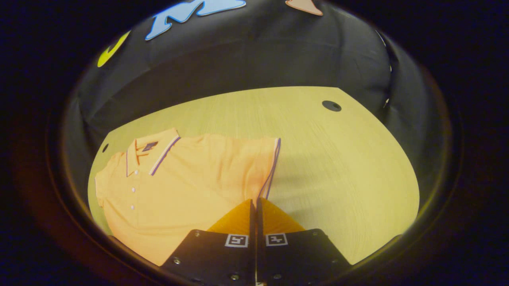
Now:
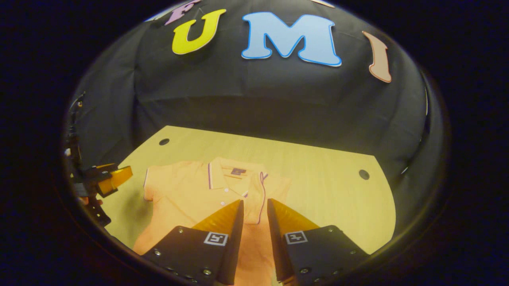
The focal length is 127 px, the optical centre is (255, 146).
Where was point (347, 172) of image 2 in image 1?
[303, 107]
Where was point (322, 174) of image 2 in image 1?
[259, 116]
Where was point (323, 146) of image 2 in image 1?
[261, 89]
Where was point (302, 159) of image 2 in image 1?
[228, 107]
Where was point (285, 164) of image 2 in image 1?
[204, 119]
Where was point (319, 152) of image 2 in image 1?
[254, 95]
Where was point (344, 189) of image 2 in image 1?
[304, 128]
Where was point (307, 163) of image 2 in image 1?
[235, 109]
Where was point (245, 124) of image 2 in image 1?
[162, 96]
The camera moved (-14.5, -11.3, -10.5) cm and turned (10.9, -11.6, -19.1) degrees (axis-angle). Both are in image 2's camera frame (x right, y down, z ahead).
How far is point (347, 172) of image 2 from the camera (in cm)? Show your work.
Same point in image 1: (303, 107)
Lens distortion: too large to triangulate
Estimated depth ≈ 37.0 cm
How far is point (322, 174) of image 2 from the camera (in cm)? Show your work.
Same point in image 1: (259, 116)
Lens distortion: too large to triangulate
Estimated depth ≈ 37.6 cm
